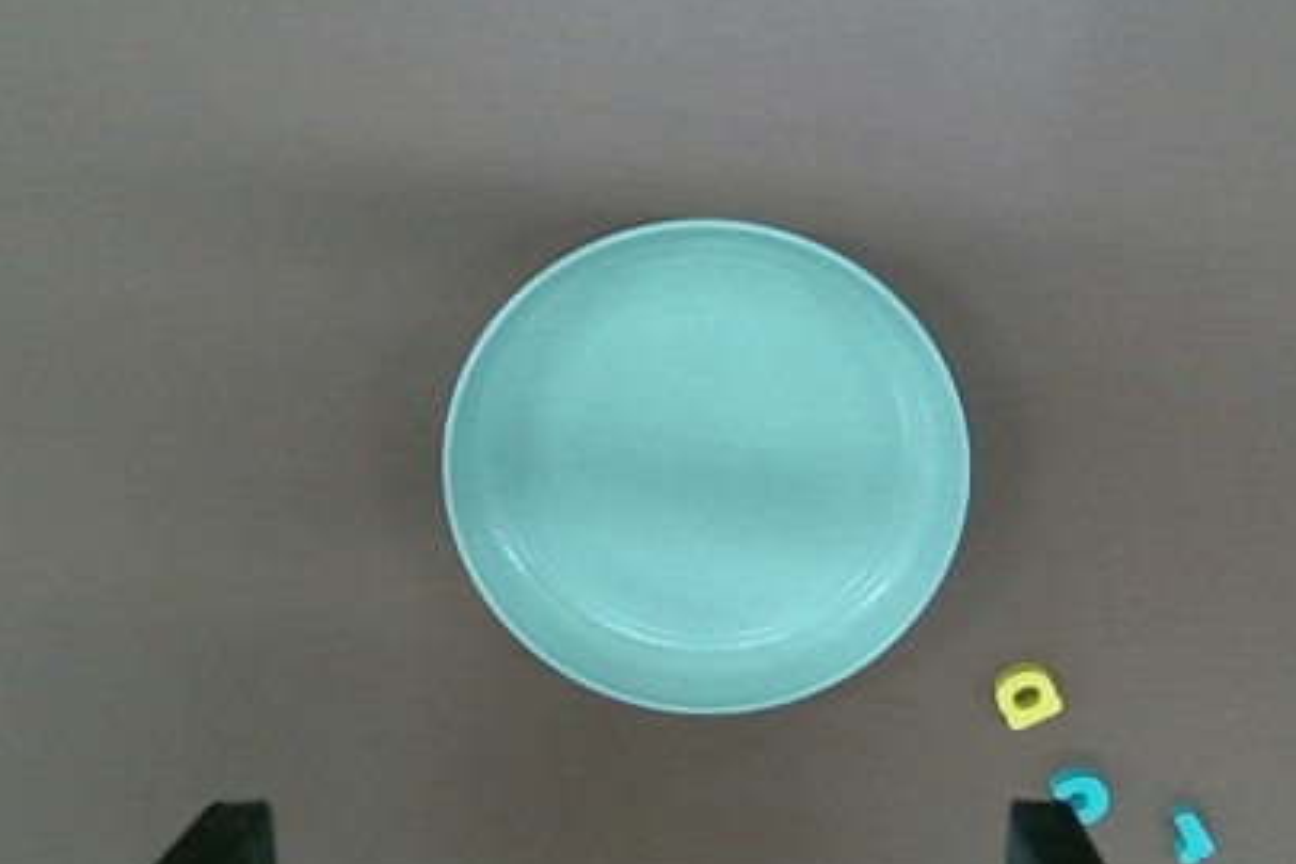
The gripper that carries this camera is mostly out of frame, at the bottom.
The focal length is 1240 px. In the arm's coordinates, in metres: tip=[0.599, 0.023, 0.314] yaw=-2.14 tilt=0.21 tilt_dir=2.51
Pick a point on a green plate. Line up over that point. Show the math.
Green plate: at (702, 472)
Spot straight below the gripper: (704, 279)
Error right in the picture ≈ -0.003 m
Error up in the picture ≈ -0.077 m
Picture right, in the arm's axes = (cos(yaw), sin(yaw)) = (cos(-2.14), sin(-2.14)) = (-0.539, -0.842)
Picture up, in the arm's axes = (-sin(yaw), cos(yaw)) = (0.842, -0.539)
Move = error right × picture right + error up × picture up = -0.003 × (-0.539, -0.842) + (-0.077) × (0.842, -0.539) = (-0.063, 0.044) m
Target = tip + move = (0.599, 0.023) + (-0.063, 0.044) = (0.536, 0.067) m
Distance to move = √((-0.063)² + 0.044²) = 0.077 m
Lined up before the move (within 0.02 m)? 0.077 ≥ 0.02, so no
